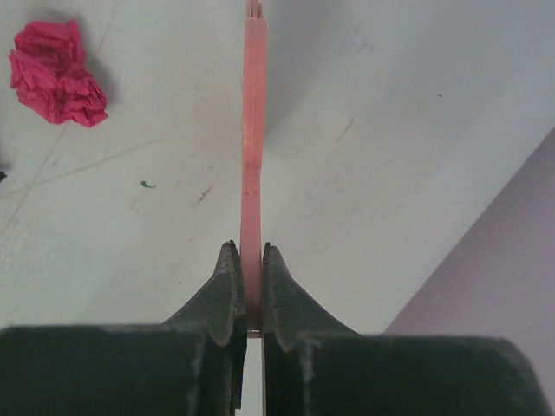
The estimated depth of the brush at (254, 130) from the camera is 17 centimeters.
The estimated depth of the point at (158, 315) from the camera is 34 centimeters.
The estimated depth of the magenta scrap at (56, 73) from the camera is 21 centimeters.
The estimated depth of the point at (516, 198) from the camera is 50 centimeters.
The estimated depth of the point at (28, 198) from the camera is 25 centimeters.
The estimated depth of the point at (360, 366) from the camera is 3 centimeters.
